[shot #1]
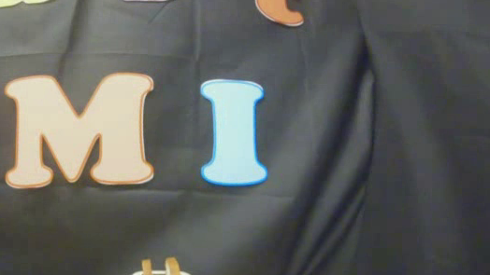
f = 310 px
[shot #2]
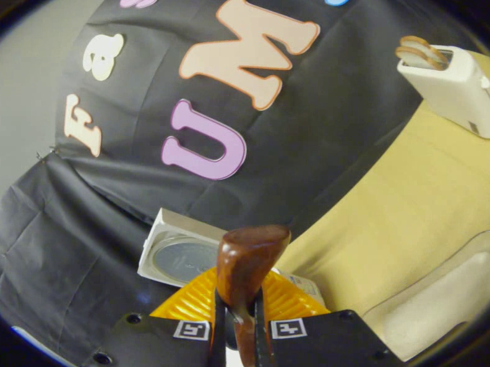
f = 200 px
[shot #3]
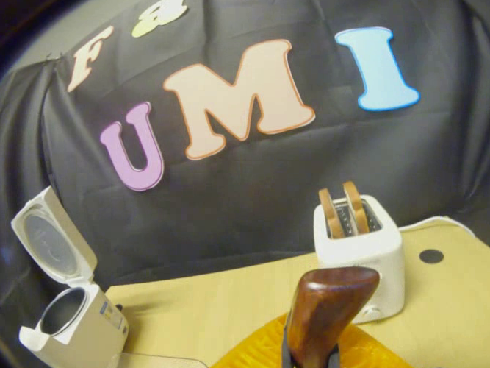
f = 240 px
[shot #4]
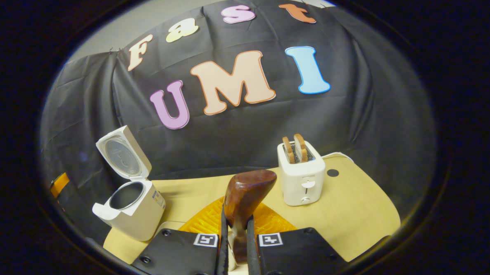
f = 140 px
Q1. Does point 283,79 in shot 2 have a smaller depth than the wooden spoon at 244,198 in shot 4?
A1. nope

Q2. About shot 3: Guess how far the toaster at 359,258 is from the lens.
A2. 0.263 m

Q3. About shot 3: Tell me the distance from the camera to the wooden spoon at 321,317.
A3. 0.069 m

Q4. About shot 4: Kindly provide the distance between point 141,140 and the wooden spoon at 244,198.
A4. 0.925 m

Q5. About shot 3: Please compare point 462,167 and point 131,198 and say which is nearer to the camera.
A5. point 462,167

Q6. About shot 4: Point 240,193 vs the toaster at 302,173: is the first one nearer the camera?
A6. yep

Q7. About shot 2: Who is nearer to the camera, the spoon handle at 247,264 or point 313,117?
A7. the spoon handle at 247,264

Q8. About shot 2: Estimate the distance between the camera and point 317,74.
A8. 0.441 m

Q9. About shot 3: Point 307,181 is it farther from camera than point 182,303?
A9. yep

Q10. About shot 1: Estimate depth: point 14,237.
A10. 0.521 m

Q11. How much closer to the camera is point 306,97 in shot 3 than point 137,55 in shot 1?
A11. 0.142 m

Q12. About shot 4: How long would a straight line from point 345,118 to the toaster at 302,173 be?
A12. 0.521 m

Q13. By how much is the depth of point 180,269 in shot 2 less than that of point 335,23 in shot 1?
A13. 0.580 m

